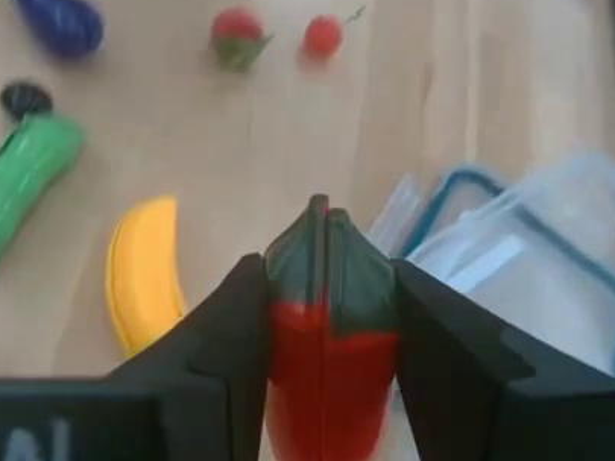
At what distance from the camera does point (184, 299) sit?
26.5 cm

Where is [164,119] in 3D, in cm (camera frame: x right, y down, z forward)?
(-8.8, -6.9, 29.5)

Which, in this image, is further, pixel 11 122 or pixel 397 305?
pixel 11 122

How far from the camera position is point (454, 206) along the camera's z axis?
0.341 meters

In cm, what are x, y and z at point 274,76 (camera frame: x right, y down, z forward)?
(-2.3, -10.5, 33.2)

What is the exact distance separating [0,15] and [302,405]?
31.1cm

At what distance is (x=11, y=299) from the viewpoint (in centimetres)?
23.6

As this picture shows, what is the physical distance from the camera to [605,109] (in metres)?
0.433

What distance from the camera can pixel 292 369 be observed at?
0.087m

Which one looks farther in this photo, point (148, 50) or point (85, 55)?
point (148, 50)

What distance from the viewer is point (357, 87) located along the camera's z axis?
1.157 ft

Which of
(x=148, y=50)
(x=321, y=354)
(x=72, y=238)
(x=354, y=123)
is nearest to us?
(x=321, y=354)

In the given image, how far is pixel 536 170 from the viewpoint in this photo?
38.2 centimetres

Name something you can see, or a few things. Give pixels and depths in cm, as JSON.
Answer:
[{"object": "red pepper", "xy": [318, 373], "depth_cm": 8.6}]

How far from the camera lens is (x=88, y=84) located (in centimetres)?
28.6

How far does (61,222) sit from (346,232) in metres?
0.216

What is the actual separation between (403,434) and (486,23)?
0.340m

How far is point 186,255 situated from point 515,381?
23.1cm
